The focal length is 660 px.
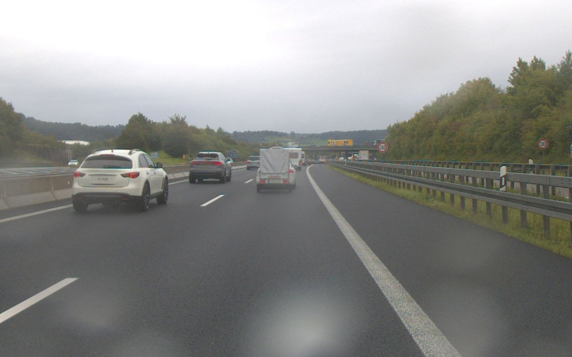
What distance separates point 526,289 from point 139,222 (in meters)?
9.68

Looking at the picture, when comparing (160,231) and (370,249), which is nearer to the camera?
(370,249)

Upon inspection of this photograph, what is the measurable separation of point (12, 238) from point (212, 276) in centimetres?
538

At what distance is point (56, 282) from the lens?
26.1ft

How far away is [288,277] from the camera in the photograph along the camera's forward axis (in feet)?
27.6

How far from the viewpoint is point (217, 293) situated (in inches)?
295

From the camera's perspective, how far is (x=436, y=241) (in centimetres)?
1210

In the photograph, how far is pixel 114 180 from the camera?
16913 mm

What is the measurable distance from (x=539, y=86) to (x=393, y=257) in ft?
201

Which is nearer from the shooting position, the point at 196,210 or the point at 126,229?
the point at 126,229

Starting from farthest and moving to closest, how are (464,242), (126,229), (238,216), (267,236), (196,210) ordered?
(196,210)
(238,216)
(126,229)
(267,236)
(464,242)

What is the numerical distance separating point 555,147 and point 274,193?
3810cm

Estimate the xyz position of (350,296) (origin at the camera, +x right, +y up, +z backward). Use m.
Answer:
(0.72, -1.25, -7.37)

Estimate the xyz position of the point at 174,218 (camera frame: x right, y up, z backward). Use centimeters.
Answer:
(-274, -94, -1632)

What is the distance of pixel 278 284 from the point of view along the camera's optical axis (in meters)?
7.99

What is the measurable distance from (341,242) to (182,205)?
30.0 ft

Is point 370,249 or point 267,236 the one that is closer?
point 370,249

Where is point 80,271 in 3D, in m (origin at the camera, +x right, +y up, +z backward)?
(-2.70, -1.16, -8.78)

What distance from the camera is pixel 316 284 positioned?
318 inches

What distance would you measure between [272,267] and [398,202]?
13797 mm

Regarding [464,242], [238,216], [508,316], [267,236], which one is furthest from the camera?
[238,216]

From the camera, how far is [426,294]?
745cm

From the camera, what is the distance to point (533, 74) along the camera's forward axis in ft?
250
